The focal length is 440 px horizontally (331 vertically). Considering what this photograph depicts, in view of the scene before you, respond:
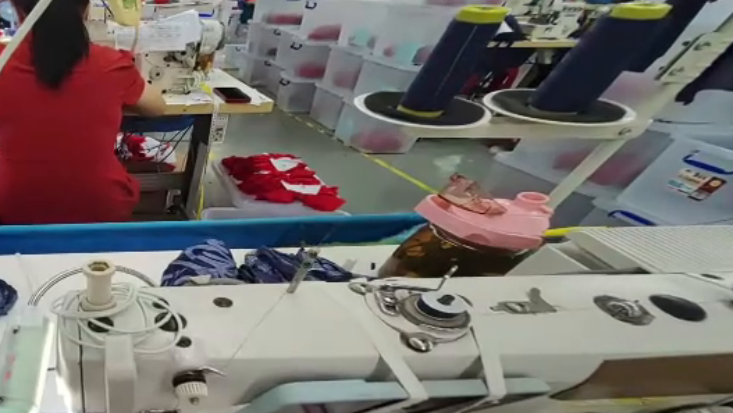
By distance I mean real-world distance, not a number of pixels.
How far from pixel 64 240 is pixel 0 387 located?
53.7cm

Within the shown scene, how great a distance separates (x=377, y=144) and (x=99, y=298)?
3.59 metres

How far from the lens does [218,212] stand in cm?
170.4

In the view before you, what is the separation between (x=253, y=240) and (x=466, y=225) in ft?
1.17

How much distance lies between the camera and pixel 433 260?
62.2cm

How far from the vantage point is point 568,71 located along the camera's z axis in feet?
1.97

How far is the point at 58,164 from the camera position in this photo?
0.89 meters

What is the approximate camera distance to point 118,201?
41.88 inches

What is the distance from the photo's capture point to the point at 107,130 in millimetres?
938

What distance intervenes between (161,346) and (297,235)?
0.64m

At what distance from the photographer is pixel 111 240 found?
644 mm

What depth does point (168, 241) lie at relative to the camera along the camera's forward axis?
69.4 cm

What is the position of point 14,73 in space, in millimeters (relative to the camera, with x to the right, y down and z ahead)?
(-650, -400, 785)

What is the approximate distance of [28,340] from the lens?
0.17 meters

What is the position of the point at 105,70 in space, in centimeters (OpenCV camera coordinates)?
(-49.0, -40.1, 88.6)

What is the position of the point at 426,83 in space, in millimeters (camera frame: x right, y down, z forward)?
(43, -152, 557)
